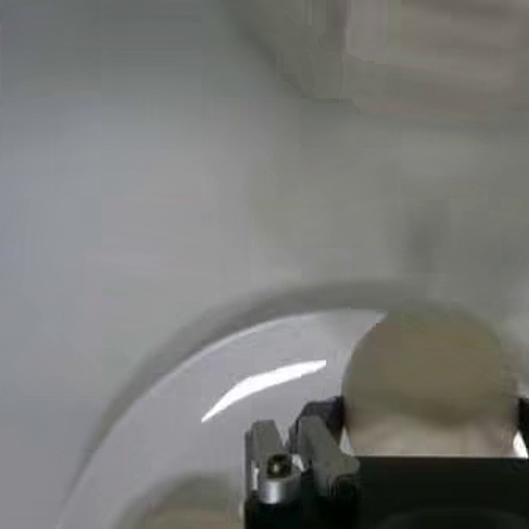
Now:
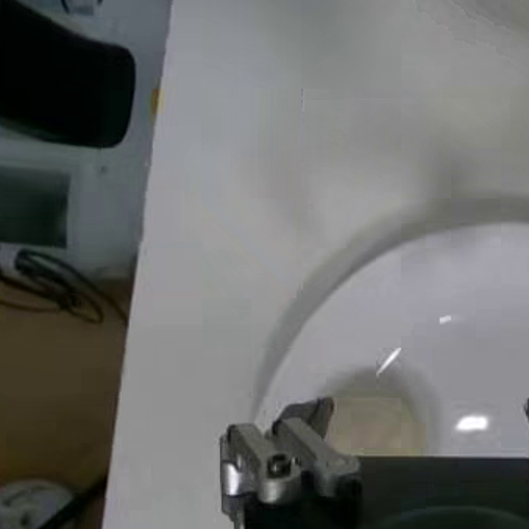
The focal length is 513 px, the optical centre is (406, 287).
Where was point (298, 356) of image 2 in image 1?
[94, 480]
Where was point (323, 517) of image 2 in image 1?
on the gripper
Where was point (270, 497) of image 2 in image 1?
on the gripper
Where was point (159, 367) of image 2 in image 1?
out of view
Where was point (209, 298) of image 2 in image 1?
[4, 423]
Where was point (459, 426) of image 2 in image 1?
out of view
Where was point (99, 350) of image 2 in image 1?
out of view
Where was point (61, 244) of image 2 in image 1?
out of view
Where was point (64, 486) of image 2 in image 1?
out of view
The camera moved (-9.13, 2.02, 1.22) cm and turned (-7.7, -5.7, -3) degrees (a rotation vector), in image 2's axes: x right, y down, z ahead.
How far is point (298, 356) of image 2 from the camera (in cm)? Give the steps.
In image 1: (94, 480)
Lens distortion: small
Without the rotation = (94, 480) rotated by (7.7, 5.7, 3) degrees = (163, 383)
Shift in x = 163 - 298 = -135 px
Pixels from centre = 163 - 406 = -243 px
Depth = (focal length × move right - pixels from centre × move ahead) / shift = (513 × (-9.13) - (-243) × 1.22) / (-135) = (-4683.69 - (-296.46)) / (-135) = -4387.23 / (-135) = 32.5 cm
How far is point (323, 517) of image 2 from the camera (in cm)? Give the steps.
In image 1: it moves with the camera, so can't triangulate
Depth by eye ≈ 13.7 cm
